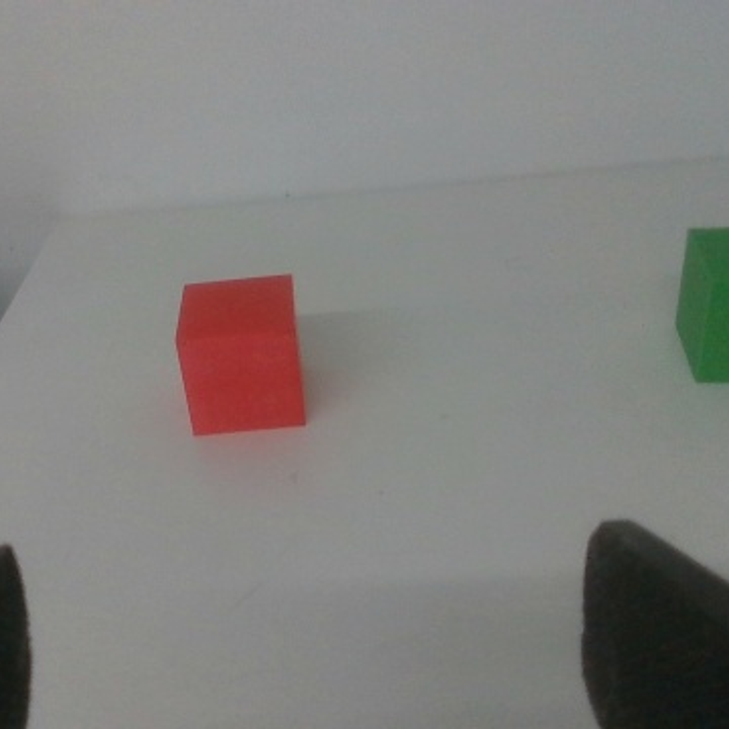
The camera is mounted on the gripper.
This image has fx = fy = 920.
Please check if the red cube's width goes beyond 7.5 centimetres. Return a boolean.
False
